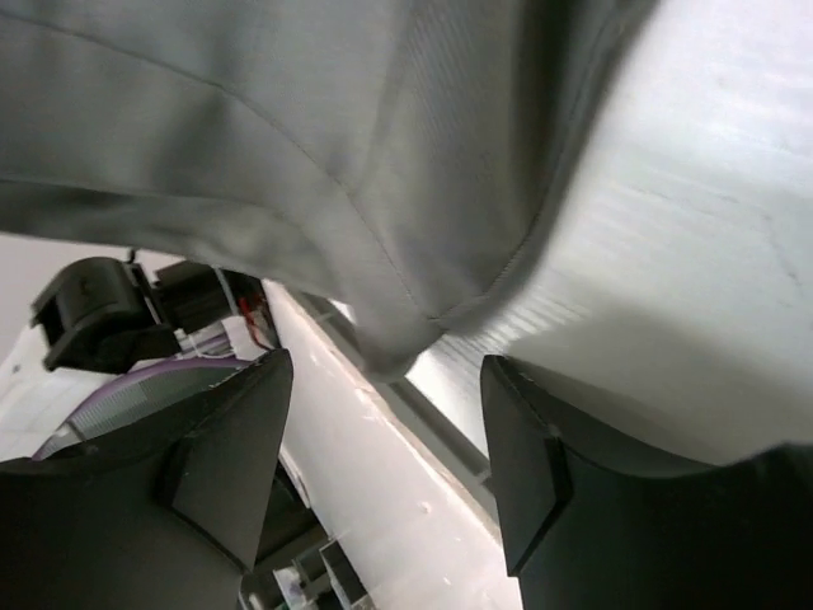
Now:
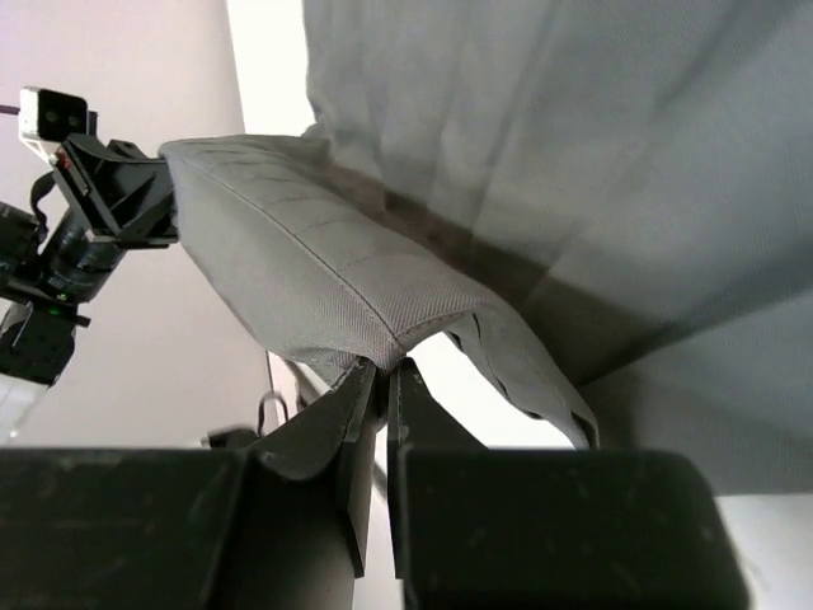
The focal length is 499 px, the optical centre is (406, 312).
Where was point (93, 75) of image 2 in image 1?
out of view
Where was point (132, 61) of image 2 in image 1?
out of view
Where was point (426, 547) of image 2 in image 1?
on the gripper
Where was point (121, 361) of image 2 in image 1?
out of view
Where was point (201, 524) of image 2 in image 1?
on the gripper
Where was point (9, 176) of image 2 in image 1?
out of view
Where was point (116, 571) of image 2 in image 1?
on the gripper
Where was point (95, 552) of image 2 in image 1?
on the gripper
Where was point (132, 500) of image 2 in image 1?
on the gripper
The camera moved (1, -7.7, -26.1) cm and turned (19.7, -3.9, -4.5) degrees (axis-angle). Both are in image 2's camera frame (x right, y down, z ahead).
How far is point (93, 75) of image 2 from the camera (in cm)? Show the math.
Same point in image 1: out of view, so can't triangulate
Estimated depth ≈ 70.3 cm
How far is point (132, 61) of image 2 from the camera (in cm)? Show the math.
Same point in image 1: out of view, so can't triangulate
Estimated depth ≈ 72.0 cm
